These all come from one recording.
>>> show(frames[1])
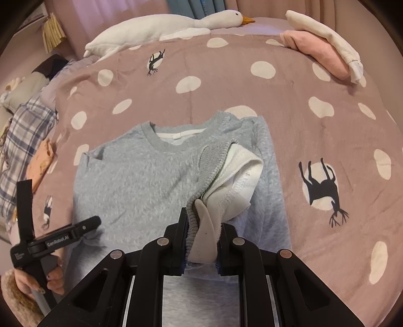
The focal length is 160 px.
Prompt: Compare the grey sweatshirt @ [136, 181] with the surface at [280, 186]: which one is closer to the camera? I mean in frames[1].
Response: The surface at [280, 186]

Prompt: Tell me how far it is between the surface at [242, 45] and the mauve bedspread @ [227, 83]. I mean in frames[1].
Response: About 18.2 cm

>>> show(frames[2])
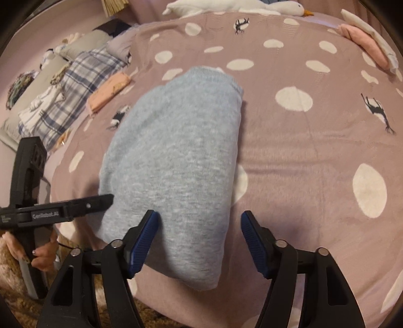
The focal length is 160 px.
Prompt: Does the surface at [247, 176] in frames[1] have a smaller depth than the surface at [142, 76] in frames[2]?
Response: Yes

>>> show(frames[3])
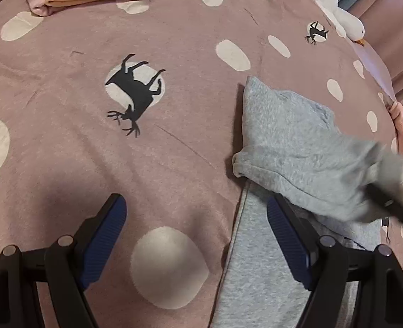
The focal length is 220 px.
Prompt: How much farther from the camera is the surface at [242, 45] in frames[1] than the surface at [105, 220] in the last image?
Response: 24.7 cm

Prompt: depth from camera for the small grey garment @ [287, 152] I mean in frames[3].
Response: About 22.0 cm

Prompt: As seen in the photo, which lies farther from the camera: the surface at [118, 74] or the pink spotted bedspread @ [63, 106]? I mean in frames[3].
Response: The surface at [118, 74]

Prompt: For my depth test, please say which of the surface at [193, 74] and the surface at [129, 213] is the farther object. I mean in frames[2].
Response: The surface at [193, 74]

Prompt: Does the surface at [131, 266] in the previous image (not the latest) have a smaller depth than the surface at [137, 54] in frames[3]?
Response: Yes

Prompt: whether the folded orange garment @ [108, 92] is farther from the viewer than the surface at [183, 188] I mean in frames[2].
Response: Yes

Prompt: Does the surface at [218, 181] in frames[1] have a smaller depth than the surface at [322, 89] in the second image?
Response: Yes

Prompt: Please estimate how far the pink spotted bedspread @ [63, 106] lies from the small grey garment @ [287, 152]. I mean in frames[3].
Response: About 23.1 cm

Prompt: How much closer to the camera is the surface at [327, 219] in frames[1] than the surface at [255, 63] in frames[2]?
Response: 14.6 cm

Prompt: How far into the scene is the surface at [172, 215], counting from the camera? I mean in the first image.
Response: About 19.2 cm

